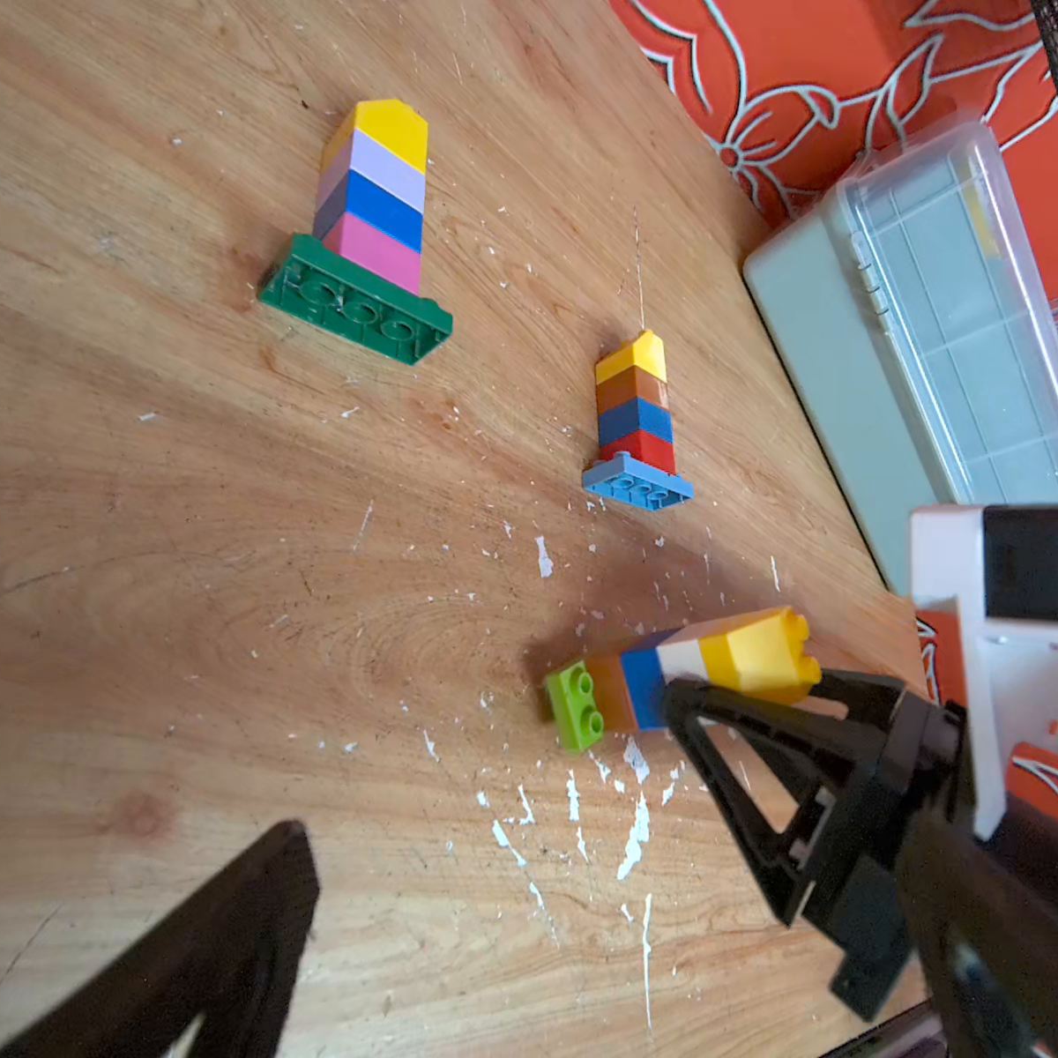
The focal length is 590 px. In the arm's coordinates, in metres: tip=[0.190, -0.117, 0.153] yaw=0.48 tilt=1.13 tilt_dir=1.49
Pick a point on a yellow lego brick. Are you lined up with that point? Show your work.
Yellow lego brick: pixel (643, 354)
Spot straight below the gripper: (261, 816)
Gap right in the image ≈ 0.153 m
Gap up in the image ≈ 0.227 m
Image right, in the arm's axes = (cos(yaw), sin(yaw)) = (cos(0.48), sin(0.48)) = (0.887, 0.462)
Image up, in the arm's axes = (-sin(yaw), cos(yaw)) = (-0.462, 0.887)
Move = gap right · image right + gap up · image up = 0.153 · (0.887, 0.462) + 0.227 · (-0.462, 0.887) = (0.031, 0.272) m
New position = tip + move = (0.190, -0.117) + (0.031, 0.272) = (0.221, 0.155) m
Distance to move = √(0.031² + 0.272²) = 0.274 m
Lined up (within 0.02 m)? 0.274 ≥ 0.02, so no
